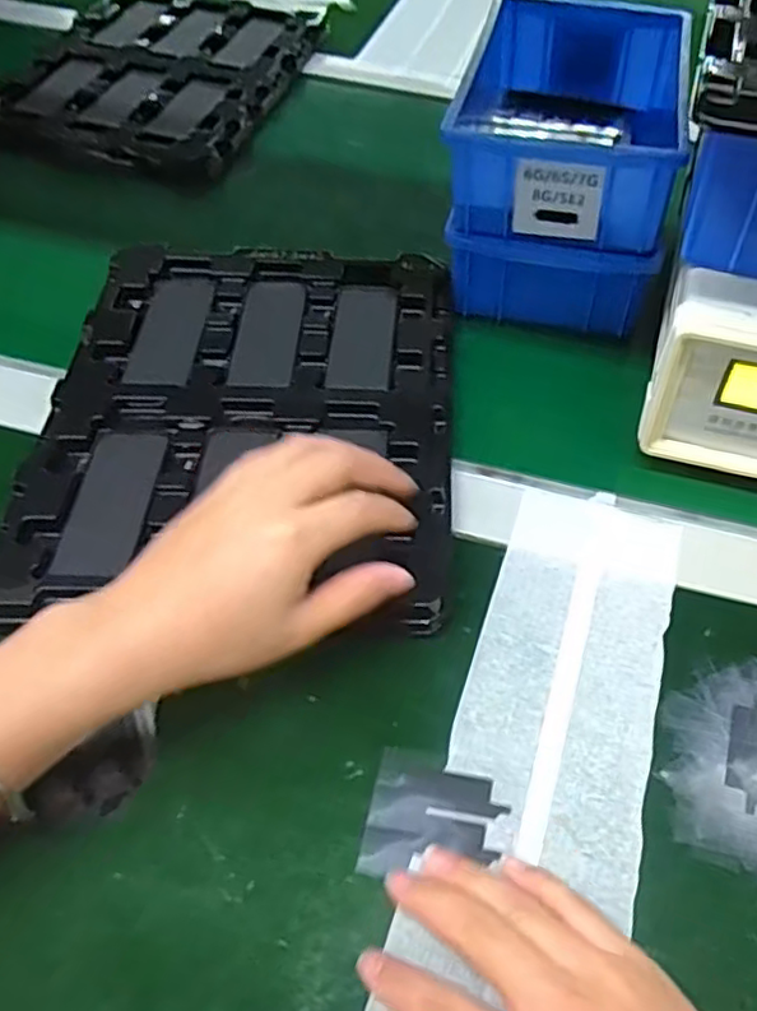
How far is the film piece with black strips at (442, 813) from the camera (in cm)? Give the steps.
Opposite edges: (366, 813), (508, 813)
Actual span ~ 6.0 cm
Span in pixels = 508 - 366 = 142 px
Focal length ~ 750 px
Depth = focal length * actual span / span in pixels = 750 * 6.0 / 142 = 31.7 cm
